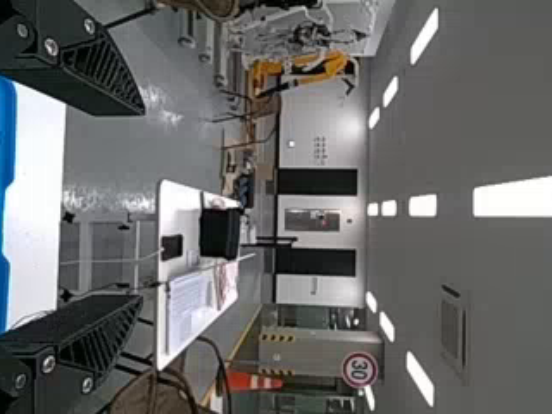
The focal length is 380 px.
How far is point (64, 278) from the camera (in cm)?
169.1
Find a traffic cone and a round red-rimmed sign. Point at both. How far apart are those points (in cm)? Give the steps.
Traffic cone: at (245, 383), depth ≈ 467.7 cm
Round red-rimmed sign: at (359, 363), depth ≈ 485.2 cm
Offset across the image ≈ 148.1 cm
Depth offset = 485.2 - 467.7 = 17.5 cm
Total distance = √(offset across the image² + depth offset²) = √(148.1² + 17.5²) = 149.1 cm
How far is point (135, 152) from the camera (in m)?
2.47
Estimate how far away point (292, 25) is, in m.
4.06
